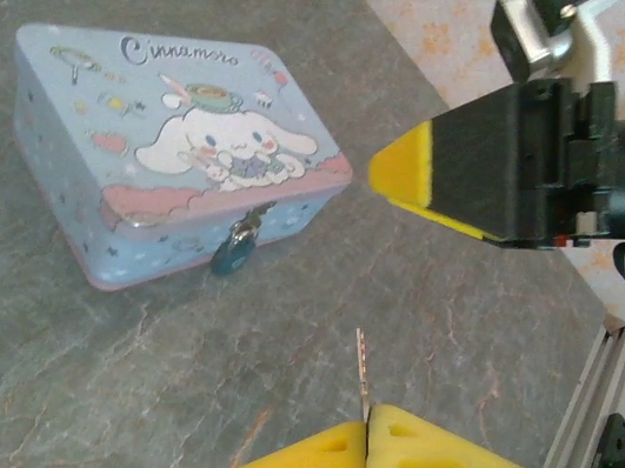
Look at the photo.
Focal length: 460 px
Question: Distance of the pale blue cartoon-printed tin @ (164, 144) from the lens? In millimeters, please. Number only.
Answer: 248

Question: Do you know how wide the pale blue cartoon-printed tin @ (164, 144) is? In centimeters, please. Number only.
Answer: 18.5

